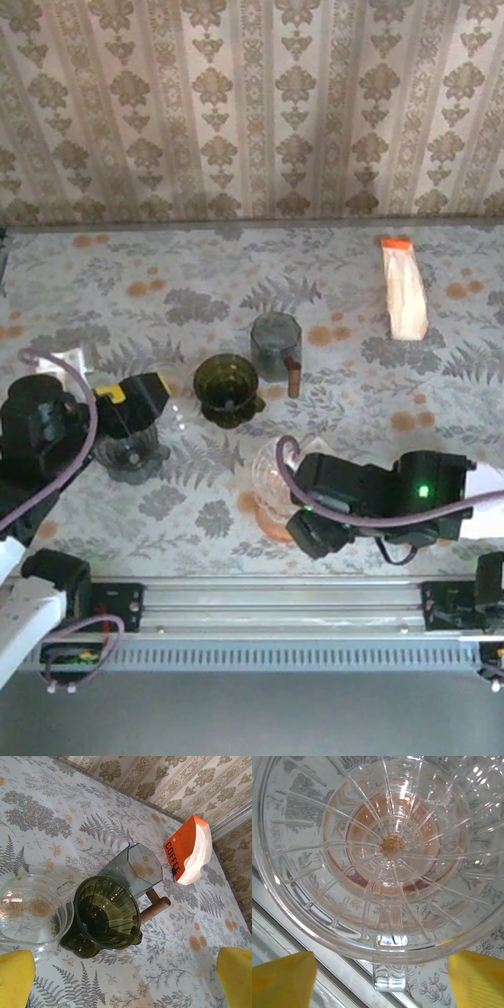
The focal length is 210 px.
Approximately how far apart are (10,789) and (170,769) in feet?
1.517

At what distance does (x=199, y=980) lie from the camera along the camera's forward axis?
450 millimetres

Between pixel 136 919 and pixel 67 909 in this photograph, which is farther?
pixel 136 919

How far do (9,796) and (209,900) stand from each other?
1.913ft

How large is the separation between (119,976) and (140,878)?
6.44 inches

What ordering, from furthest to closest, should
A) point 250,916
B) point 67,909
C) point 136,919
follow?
point 250,916 > point 136,919 > point 67,909

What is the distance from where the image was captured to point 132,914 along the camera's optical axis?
311 millimetres

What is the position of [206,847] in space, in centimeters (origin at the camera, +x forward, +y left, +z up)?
(52.8, -20.3, 8.6)

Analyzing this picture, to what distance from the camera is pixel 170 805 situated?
0.755 m

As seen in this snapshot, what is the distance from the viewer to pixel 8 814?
346 mm

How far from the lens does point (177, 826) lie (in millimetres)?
753

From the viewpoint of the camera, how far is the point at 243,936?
2.216ft

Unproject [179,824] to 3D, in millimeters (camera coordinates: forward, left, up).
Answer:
(770, -197, 213)

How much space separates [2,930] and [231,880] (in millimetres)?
850

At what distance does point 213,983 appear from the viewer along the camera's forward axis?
474 millimetres

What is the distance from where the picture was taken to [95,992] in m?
0.300

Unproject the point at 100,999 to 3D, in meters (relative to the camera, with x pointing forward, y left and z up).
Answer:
(0.300, 0.037, -0.172)

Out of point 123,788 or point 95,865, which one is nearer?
point 95,865

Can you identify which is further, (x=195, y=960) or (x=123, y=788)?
(x=123, y=788)

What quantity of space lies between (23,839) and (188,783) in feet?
1.872

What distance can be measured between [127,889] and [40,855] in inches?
6.32

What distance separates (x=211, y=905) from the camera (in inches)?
25.14

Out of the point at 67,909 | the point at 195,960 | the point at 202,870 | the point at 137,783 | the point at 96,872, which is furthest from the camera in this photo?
the point at 202,870
